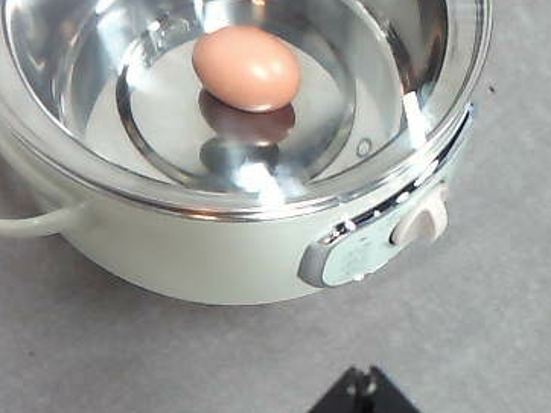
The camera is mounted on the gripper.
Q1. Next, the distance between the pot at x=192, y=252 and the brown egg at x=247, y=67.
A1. 12.6 centimetres

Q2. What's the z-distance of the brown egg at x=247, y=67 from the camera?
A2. 38.9 centimetres

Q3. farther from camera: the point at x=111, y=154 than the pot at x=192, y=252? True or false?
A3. true

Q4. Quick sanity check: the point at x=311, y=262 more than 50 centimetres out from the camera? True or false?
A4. false

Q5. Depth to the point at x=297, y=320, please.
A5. 40.5 centimetres

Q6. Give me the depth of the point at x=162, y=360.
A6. 39.4 centimetres

